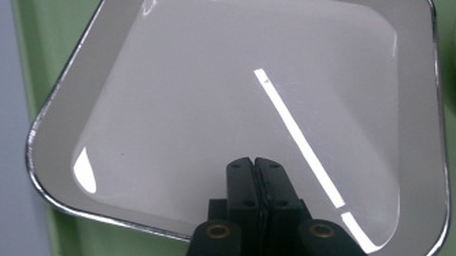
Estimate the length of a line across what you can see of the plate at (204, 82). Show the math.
Real size ≈ 17.7 cm
Opposite edges: (29, 138), (442, 138)
Apparent size = 442 - 29 = 413 px
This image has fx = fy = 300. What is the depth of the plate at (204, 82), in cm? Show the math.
Distance from the camera = focal length * real size / apparent size = 300 * 17.7 / 413 = 12.9 cm
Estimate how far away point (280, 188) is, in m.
0.085
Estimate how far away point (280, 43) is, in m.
0.152
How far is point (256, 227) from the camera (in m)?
0.077
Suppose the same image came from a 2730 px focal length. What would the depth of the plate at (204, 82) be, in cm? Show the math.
Distance from the camera = focal length * real size / apparent size = 2730 * 17.7 / 413 = 117.0 cm
